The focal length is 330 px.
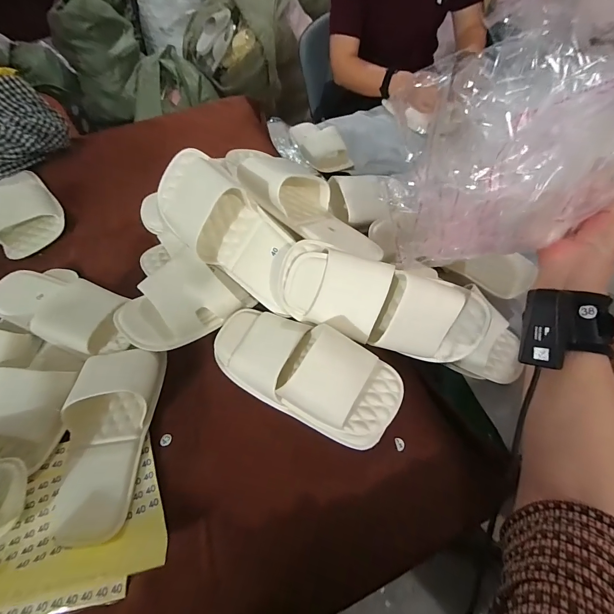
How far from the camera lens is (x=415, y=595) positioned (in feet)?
2.88

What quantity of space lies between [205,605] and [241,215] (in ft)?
1.36

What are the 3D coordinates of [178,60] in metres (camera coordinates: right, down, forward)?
(-0.657, -1.264, 1.687)

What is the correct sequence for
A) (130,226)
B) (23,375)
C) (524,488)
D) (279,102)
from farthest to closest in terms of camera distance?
1. (279,102)
2. (130,226)
3. (23,375)
4. (524,488)

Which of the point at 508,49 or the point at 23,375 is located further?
the point at 23,375

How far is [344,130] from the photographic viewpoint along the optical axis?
91.3 centimetres

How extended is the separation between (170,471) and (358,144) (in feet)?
2.75

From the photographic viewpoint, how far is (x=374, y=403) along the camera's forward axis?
0.36 meters

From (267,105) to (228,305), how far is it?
1.90m

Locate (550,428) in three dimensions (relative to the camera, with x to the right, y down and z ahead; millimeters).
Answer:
(217, 108, 292)

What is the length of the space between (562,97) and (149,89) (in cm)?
195.3

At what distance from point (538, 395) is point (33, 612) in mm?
511

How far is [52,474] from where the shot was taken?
373 mm

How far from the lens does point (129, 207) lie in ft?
2.06

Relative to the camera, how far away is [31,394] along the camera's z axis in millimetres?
386

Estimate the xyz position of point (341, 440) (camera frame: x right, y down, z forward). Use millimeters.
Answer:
(37, 144, 356)

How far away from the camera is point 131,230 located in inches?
23.52

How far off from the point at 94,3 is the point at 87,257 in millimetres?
2035

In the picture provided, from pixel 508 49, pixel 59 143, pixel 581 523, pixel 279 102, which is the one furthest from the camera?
pixel 279 102

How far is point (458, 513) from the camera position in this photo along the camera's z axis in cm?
32.9

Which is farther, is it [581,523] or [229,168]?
[229,168]

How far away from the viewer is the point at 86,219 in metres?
0.61
